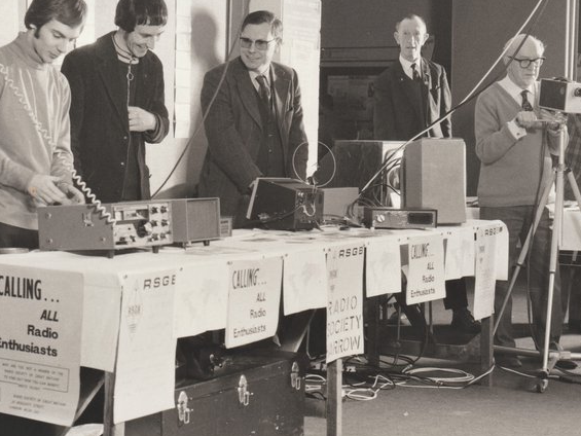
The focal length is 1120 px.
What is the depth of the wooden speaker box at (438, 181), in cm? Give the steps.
Endpoints: (440, 138), (440, 225)
True size ≈ 35.9 cm
Size in pixels = 225 − 138 = 87 px
Distance from the camera = focal length × true size ÷ size in pixels = 1120 × 35.9 ÷ 87 = 462.2 cm
